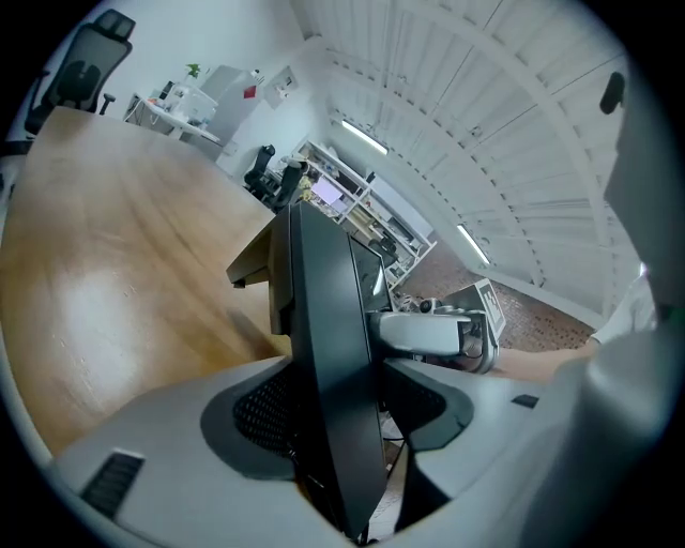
In this photo, of pixel (410,192) and pixel (203,211), the one closer to the camera is pixel (203,211).
The photo places pixel (298,274) at a depth of 9 cm.
The camera is separated from pixel (368,237) by 342 cm.
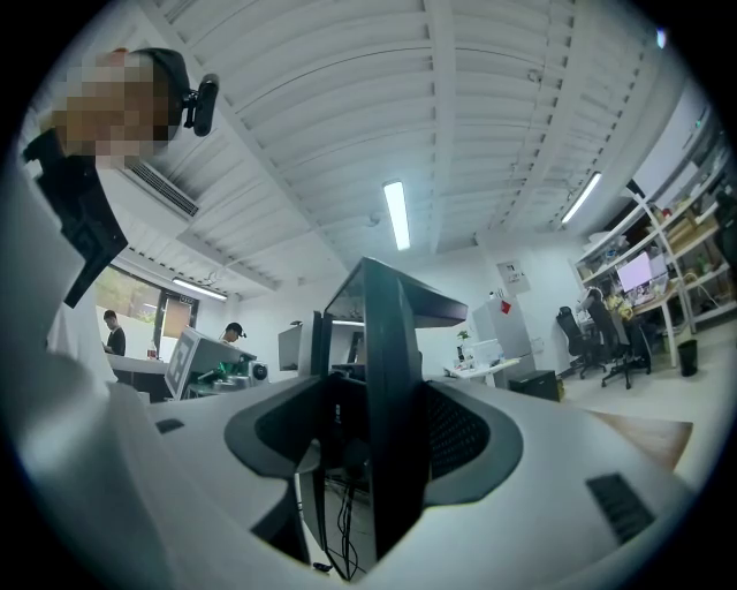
In this photo, of pixel (416,225) and pixel (454,199), the one closer to the camera is pixel (454,199).
The photo places pixel (341,263) at a depth of 294 cm.
The camera is separated from pixel (309,210) by 196 cm.
